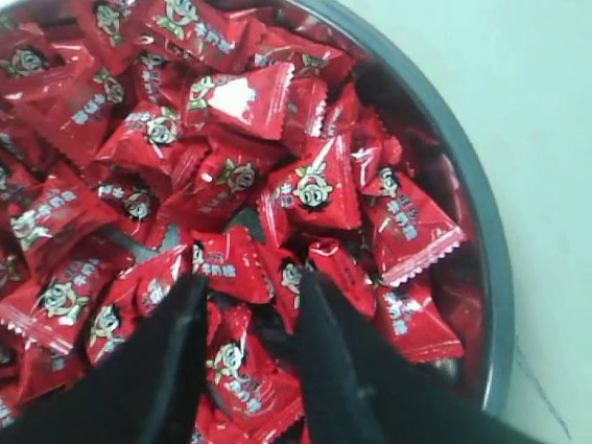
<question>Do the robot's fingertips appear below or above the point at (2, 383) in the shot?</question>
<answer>above</answer>
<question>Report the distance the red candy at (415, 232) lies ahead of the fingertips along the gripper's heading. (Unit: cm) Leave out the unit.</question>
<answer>5.2</answer>
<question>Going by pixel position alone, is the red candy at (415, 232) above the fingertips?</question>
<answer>yes</answer>
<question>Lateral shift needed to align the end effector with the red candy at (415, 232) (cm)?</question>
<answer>5.4 right</answer>
